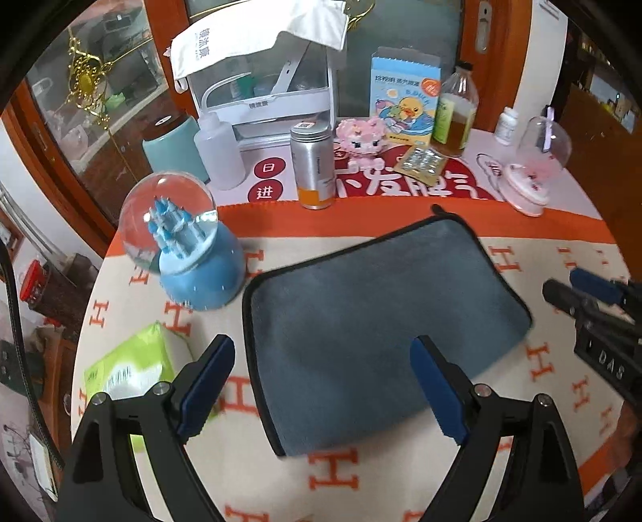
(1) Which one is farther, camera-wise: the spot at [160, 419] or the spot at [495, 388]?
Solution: the spot at [495, 388]
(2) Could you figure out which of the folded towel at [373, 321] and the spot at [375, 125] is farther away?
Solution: the spot at [375, 125]
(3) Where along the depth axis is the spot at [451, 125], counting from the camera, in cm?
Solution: around 33.4 cm
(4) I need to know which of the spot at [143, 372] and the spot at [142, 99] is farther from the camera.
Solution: the spot at [142, 99]
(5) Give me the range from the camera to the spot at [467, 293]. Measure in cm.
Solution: around 23.0 cm
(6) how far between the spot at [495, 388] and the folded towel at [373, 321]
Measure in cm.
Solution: around 15.8 cm
